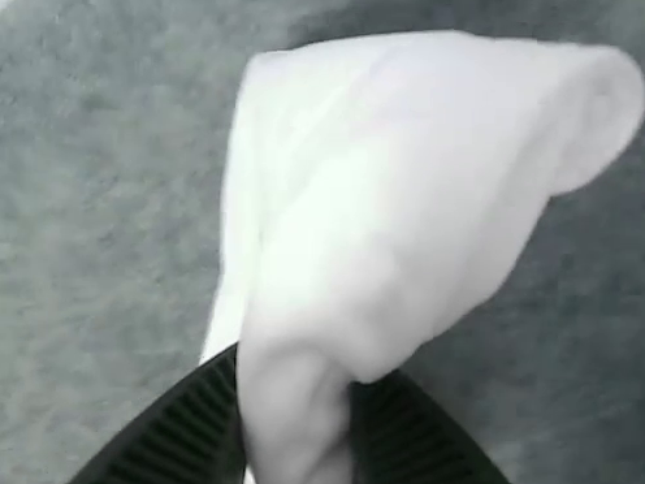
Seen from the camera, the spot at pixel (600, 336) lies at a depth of 20.7 cm.
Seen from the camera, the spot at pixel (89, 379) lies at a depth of 26.4 cm.
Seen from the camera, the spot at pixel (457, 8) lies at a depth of 23.1 cm.
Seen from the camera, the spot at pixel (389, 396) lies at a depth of 11.3 cm.
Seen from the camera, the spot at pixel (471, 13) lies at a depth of 23.0 cm.
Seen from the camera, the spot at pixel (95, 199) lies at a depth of 27.1 cm.
